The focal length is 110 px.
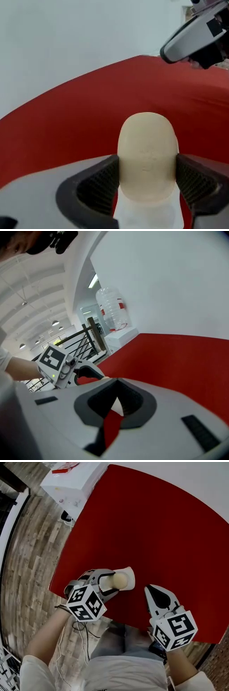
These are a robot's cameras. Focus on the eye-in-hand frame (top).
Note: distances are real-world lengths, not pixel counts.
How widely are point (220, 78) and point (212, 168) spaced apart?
0.567 m

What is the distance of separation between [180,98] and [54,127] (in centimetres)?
39.2

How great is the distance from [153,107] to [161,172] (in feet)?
0.754

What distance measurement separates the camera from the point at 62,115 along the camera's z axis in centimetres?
35.2

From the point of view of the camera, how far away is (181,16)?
3.015 ft

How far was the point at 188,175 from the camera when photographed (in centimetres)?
6.1

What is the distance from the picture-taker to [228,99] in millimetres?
221

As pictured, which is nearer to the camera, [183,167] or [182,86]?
[183,167]

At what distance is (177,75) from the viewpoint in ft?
1.371

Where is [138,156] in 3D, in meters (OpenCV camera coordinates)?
(0.018, 0.036, 0.085)

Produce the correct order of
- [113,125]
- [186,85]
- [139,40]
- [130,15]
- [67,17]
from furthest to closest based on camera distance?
[139,40] → [130,15] → [67,17] → [186,85] → [113,125]

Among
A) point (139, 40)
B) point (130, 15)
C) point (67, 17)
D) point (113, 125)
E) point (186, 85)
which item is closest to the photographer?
point (113, 125)

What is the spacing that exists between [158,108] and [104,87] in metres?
0.252

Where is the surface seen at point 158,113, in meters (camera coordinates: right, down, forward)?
(0.116, -0.002, 0.265)

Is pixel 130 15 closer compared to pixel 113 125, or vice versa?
pixel 113 125

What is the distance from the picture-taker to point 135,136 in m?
0.089

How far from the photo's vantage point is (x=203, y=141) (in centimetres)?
16.9

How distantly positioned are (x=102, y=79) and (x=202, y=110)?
0.454m

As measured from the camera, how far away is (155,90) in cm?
35.1

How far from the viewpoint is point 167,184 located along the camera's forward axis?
0.268 feet

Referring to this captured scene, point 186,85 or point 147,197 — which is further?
point 186,85

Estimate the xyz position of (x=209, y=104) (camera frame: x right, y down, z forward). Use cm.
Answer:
(28.1, -2.5, 23.4)

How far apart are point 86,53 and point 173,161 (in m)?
0.695
